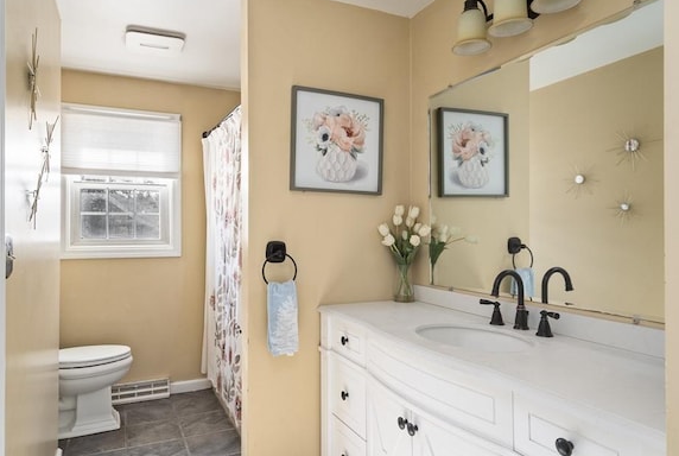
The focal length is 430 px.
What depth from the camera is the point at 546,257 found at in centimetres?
160

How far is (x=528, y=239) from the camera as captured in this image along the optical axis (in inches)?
66.0

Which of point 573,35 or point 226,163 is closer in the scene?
point 573,35

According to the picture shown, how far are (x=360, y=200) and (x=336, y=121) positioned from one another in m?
0.41

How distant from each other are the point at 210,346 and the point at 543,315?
2466mm

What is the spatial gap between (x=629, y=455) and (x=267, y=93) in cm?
181

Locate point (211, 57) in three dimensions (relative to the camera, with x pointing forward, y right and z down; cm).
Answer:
(283, -84, -112)

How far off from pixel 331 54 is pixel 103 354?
2.30 metres

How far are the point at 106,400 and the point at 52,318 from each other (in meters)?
0.90

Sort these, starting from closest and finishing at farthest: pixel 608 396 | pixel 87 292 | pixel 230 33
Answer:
pixel 608 396 < pixel 230 33 < pixel 87 292

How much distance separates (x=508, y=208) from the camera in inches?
70.6

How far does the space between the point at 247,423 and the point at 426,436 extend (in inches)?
37.5

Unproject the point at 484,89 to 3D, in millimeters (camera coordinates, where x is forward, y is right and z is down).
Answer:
(1901, 635, -604)

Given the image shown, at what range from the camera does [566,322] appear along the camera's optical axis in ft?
4.95

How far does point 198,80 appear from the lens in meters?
3.25

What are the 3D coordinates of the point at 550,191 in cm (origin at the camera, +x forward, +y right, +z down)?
(159, 77, -13)

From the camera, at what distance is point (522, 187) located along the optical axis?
5.63ft

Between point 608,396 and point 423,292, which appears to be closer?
point 608,396

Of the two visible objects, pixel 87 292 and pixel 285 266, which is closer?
pixel 285 266

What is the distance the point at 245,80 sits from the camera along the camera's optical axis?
1976 mm

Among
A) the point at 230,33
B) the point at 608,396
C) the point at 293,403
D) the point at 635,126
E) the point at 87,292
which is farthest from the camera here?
the point at 87,292

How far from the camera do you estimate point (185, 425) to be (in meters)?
2.72

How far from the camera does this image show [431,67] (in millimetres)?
2182
